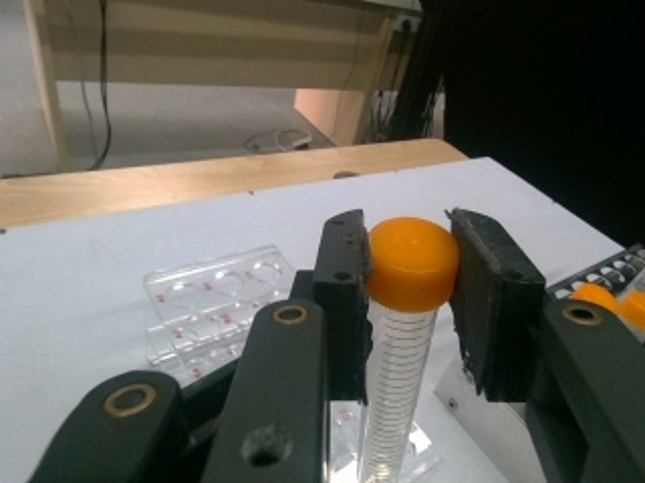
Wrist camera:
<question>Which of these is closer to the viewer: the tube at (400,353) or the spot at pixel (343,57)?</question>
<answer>The tube at (400,353).</answer>
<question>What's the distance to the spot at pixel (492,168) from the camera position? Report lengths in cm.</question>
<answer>62.8 centimeters.</answer>
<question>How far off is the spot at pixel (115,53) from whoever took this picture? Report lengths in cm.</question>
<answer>136.6 centimeters.</answer>
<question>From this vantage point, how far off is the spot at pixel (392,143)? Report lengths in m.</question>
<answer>0.669 meters.</answer>
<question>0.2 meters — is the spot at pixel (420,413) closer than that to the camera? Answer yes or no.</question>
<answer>No.</answer>
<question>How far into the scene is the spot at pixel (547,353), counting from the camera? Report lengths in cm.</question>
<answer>6.6 centimeters.</answer>
